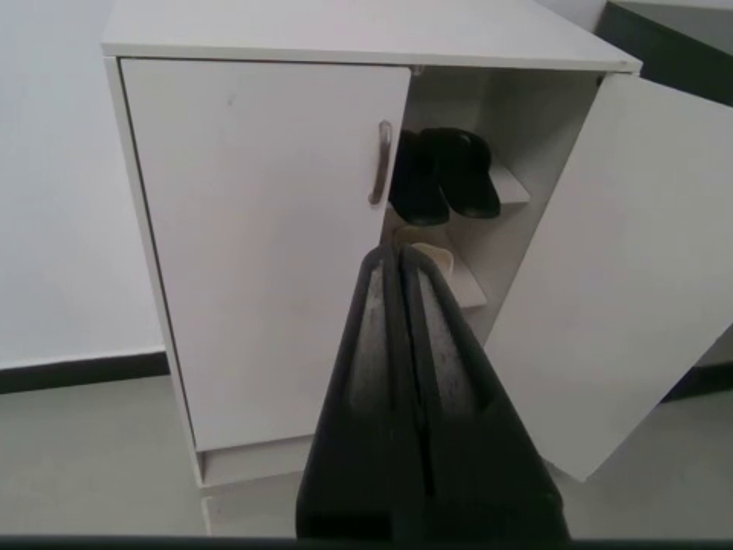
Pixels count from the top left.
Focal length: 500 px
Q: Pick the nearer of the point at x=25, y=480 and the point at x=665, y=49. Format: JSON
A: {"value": "point at x=665, y=49"}
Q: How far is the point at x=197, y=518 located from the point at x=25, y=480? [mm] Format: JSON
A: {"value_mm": 296}
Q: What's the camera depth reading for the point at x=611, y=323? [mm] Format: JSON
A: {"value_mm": 649}
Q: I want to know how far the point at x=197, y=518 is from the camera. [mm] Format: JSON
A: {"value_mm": 816}
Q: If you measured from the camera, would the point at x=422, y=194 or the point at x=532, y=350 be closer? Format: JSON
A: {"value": "point at x=422, y=194"}
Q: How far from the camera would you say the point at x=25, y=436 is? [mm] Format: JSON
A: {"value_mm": 867}
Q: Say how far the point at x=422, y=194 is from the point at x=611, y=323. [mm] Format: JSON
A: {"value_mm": 298}
